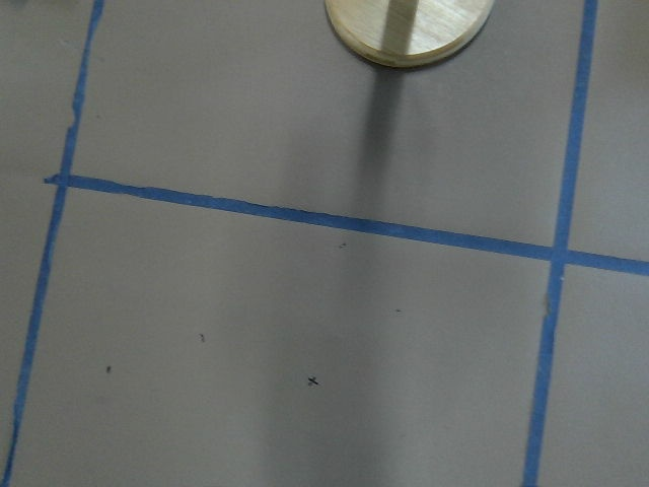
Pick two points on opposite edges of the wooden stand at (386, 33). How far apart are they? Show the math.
Physical size ≈ 10.7 cm
Edges: (337, 33), (477, 33)
Apparent size = 477 − 337 = 140 px
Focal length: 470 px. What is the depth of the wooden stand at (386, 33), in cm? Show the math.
Depth = focal length × physical size / apparent size = 470 × 10.7 / 140 = 35.9 cm
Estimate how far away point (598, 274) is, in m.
0.342
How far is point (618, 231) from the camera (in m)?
0.343
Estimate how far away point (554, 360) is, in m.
0.341
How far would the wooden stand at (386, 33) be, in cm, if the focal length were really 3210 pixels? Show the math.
Depth = focal length × physical size / apparent size = 3210 × 10.7 / 140 = 245.3 cm
